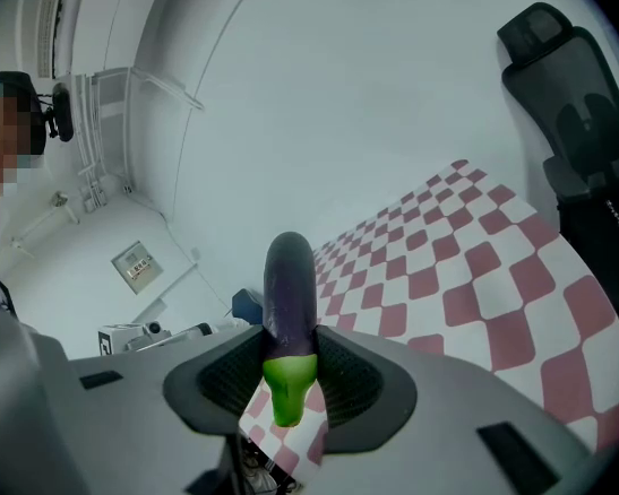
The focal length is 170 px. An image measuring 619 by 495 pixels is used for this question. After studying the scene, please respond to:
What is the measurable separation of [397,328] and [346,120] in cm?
82.0

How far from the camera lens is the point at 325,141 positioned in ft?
2.498

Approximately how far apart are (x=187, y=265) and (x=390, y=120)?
8.712 feet

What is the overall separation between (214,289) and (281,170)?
205.2 cm

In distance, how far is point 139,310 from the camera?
144.5 cm

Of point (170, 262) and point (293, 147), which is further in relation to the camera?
point (170, 262)

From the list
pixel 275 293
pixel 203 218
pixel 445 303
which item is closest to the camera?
pixel 275 293

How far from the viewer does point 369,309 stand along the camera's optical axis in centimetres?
42.7

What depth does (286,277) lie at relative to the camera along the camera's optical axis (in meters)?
0.113

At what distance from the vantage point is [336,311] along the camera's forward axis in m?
0.517

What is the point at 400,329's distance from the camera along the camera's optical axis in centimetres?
31.7

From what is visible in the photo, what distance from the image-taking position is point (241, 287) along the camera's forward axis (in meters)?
2.090

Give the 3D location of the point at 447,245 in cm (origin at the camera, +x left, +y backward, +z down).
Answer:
(-34.6, -37.2, -0.1)

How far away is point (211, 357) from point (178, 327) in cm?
254.7

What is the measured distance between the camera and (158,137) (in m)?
1.078

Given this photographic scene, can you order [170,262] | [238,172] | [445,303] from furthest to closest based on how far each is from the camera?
[170,262]
[238,172]
[445,303]

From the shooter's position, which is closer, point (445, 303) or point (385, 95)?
point (445, 303)

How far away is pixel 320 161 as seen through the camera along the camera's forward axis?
83.1 cm

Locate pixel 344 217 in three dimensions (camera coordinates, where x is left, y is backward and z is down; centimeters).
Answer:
(-20.5, -97.7, -17.3)

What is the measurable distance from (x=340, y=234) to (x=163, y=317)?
2337 mm

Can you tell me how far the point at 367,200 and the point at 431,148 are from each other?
39.5cm

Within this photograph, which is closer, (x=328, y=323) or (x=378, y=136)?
(x=328, y=323)

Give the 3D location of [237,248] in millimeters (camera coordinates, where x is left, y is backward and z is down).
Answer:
(717, -1598, 9)
